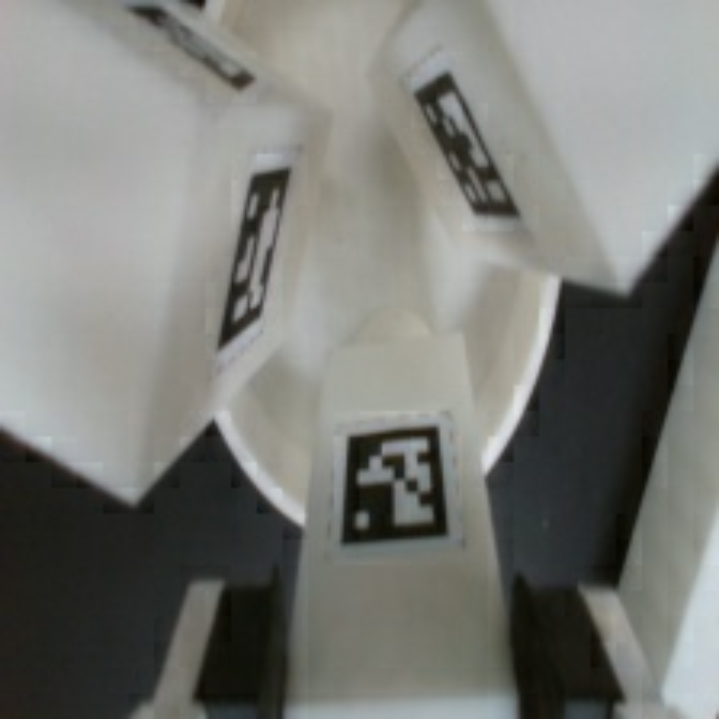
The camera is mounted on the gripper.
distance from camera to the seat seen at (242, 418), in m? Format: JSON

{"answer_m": 0.155}

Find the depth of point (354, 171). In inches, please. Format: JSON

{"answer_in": 6.1}

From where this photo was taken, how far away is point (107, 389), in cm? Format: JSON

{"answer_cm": 7.7}

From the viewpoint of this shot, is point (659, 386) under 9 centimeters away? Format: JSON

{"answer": false}

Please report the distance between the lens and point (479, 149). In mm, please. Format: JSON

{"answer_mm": 98}

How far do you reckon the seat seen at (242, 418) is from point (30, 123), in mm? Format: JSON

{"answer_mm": 91}

